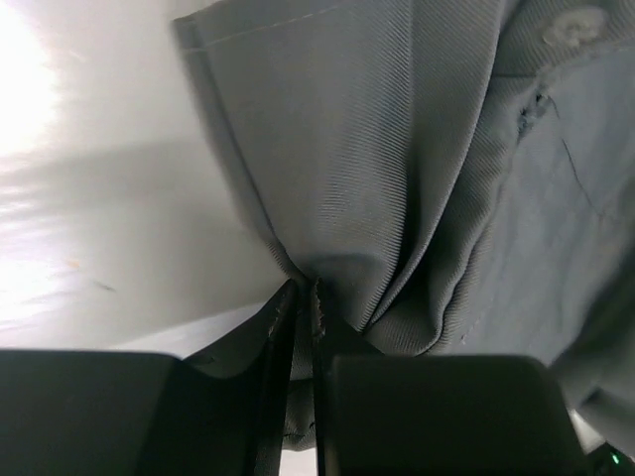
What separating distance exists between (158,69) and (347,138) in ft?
0.17

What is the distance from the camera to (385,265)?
0.423 ft

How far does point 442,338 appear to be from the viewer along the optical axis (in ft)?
0.47

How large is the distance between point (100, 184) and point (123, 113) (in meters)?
0.02

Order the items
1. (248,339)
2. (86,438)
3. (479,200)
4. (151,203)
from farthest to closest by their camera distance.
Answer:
1. (479,200)
2. (151,203)
3. (248,339)
4. (86,438)

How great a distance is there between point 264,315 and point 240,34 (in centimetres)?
7.3

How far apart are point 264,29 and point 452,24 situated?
5.4 cm

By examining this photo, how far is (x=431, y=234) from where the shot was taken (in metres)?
0.13

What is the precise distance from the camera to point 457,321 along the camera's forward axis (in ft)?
0.48

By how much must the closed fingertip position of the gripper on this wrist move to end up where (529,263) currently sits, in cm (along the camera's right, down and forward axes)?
(10.7, -0.6, 3.5)

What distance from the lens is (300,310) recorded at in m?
0.14

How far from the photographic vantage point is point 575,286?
0.696 ft

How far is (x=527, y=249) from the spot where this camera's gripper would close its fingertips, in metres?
0.11

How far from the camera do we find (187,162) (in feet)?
0.36

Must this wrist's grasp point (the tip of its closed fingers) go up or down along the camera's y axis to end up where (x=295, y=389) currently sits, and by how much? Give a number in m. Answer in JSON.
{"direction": "down", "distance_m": 0.033}

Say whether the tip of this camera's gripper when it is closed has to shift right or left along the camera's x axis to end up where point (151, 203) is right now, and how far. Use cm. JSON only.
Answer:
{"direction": "left", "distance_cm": 4.1}

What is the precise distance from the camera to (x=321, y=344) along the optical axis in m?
0.09

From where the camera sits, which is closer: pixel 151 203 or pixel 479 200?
pixel 151 203

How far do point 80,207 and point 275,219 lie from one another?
54mm

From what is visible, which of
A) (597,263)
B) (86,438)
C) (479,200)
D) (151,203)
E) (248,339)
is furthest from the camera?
(597,263)

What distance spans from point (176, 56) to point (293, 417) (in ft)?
0.39

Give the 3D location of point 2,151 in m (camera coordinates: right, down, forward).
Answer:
(-0.073, -0.021, 0.089)

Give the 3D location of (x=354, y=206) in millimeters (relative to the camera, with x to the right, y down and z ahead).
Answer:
(11, -11, 120)

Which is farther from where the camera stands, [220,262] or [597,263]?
[597,263]

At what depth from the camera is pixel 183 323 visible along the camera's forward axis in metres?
0.13

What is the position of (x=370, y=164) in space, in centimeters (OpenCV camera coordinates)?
(1.6, -2.3, 11.8)

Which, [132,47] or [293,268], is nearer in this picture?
[132,47]
